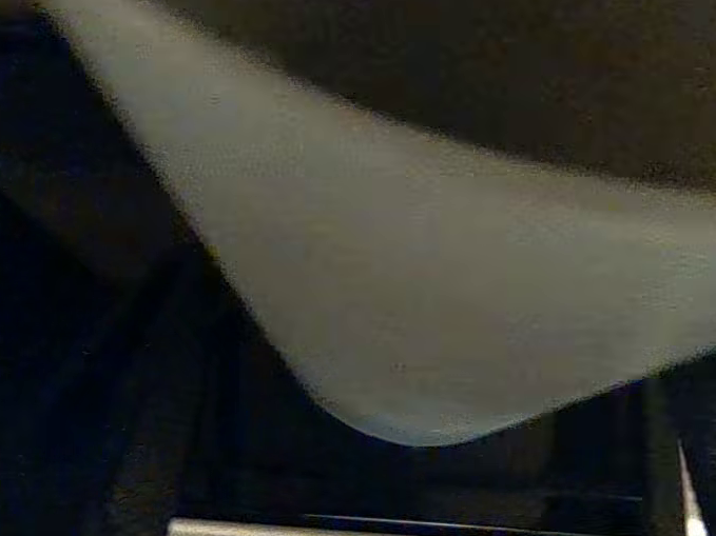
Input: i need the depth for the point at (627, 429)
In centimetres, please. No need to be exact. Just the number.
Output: 14
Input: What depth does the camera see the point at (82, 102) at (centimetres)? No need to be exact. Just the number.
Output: 16
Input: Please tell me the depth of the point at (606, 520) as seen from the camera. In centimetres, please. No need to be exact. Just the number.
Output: 13
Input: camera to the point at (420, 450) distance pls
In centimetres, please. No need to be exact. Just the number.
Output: 13
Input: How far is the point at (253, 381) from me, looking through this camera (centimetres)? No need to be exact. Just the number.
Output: 14
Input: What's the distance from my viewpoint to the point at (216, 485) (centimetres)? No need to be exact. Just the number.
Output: 13
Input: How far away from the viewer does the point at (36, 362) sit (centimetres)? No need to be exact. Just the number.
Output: 14
